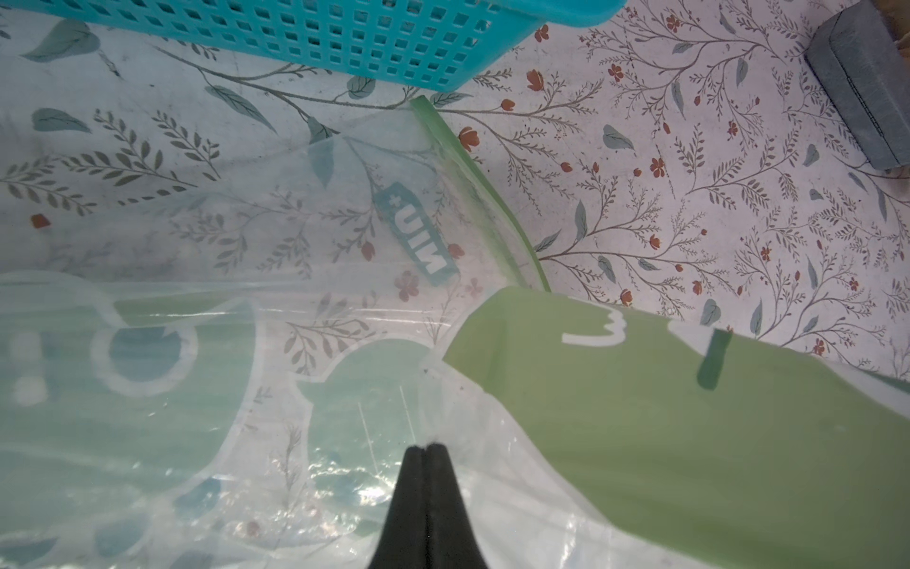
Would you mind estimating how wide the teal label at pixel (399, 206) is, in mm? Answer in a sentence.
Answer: Edge to edge, the teal label at pixel (399, 206) spans 23 millimeters.
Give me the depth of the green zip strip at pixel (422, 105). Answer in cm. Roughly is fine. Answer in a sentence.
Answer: In camera coordinates, the green zip strip at pixel (422, 105) has a depth of 20 centimeters.
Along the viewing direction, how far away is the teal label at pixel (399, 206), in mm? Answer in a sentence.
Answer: The z-distance from the camera to the teal label at pixel (399, 206) is 197 millimeters.
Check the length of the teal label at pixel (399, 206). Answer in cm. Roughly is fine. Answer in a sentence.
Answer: Judging from the image, the teal label at pixel (399, 206) is about 6 centimeters long.
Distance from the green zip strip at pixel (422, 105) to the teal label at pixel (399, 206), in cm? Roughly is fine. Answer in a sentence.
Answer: Measured point to point, the teal label at pixel (399, 206) and the green zip strip at pixel (422, 105) are 6 centimeters apart.
